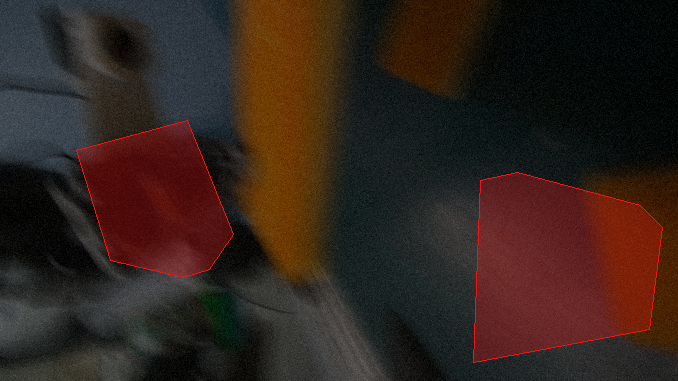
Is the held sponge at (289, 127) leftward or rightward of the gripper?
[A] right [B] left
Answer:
B
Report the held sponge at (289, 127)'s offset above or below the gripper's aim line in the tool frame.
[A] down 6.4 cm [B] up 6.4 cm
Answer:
B
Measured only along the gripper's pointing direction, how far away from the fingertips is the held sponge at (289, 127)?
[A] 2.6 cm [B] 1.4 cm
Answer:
A
